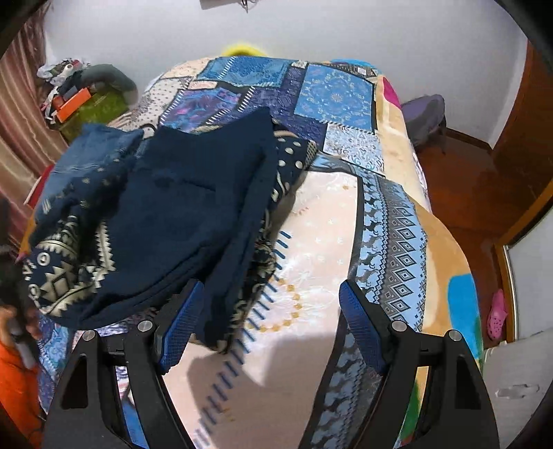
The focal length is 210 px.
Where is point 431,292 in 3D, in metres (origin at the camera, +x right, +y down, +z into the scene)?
(0.159, 0.062, 0.159)

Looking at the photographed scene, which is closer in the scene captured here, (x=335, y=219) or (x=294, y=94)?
(x=335, y=219)

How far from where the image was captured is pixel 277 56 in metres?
0.970

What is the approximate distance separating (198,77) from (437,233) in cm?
64.3

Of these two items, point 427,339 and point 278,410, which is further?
point 278,410

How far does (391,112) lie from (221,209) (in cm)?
56.3

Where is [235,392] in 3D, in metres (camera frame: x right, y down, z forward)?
(-0.023, 0.108, 0.110)

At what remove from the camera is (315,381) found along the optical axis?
11.7cm

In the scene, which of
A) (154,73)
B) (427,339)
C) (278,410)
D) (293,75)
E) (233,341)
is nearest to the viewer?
(427,339)

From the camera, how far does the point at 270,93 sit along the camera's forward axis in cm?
44.4

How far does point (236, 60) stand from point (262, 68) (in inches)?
4.04

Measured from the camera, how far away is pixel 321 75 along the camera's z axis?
444 mm

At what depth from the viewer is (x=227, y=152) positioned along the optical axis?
0.193 m

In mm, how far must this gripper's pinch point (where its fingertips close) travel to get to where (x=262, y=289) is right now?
43

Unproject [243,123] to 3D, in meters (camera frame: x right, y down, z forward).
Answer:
(-0.030, -0.118, 0.217)

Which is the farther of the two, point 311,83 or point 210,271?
point 311,83

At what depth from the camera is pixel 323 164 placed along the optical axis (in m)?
0.232

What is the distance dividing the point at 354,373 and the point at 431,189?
3.823ft

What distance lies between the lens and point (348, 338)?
0.449 feet

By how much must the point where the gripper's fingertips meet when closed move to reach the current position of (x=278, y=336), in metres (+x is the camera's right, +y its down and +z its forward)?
(0.005, 0.041, 0.012)

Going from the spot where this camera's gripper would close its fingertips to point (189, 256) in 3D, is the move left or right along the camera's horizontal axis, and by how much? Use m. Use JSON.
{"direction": "left", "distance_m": 0.058}

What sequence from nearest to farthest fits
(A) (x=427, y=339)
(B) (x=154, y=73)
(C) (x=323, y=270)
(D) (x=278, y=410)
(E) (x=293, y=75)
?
(A) (x=427, y=339), (D) (x=278, y=410), (C) (x=323, y=270), (E) (x=293, y=75), (B) (x=154, y=73)

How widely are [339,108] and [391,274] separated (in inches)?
17.44

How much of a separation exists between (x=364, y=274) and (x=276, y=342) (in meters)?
0.090

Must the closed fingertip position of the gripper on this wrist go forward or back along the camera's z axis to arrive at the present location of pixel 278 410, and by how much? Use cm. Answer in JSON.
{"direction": "back", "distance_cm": 2.8}

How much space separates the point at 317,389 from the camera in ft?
0.370

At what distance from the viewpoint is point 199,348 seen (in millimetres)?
134
